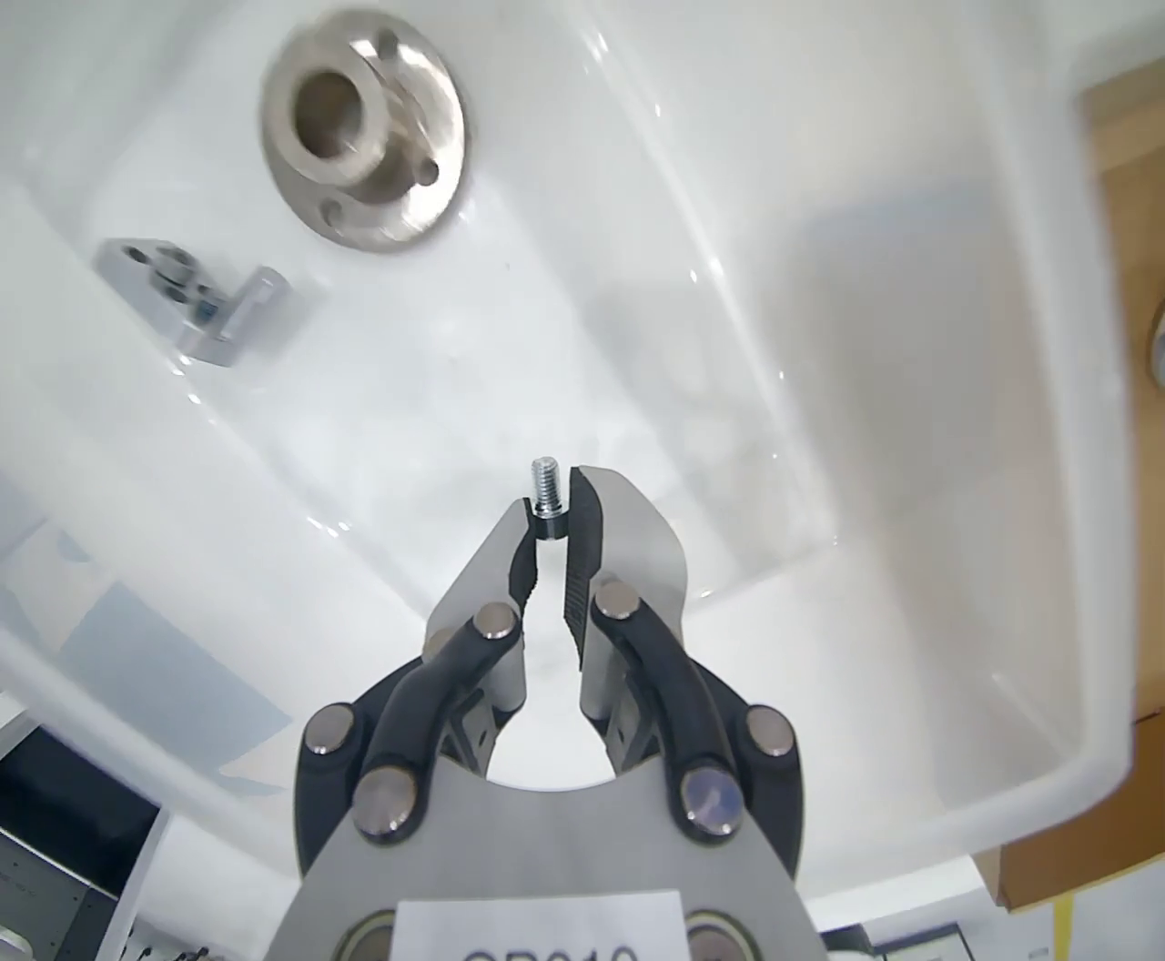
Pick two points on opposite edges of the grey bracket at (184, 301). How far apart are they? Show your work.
True span ≈ 4.8 cm
Opposite edges: (106, 282), (258, 320)
Span in the image = sqrt((258 - 106)^2 + (320 - 282)^2) = 157 px
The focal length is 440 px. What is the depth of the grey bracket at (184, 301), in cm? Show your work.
Depth = focal length * true span / span in the image = 440 * 4.8 / 157 = 13.5 cm
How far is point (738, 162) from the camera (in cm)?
12.2
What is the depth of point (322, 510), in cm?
18.3
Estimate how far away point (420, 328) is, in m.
0.148
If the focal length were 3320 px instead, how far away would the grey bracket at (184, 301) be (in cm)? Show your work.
Depth = focal length * true span / span in the image = 3320 * 4.8 / 157 = 101.5 cm
